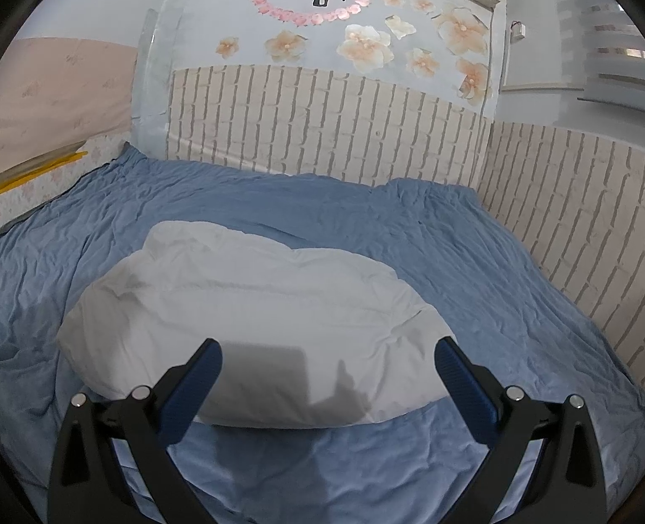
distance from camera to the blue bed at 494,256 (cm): 78.5
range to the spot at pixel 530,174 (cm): 86.7
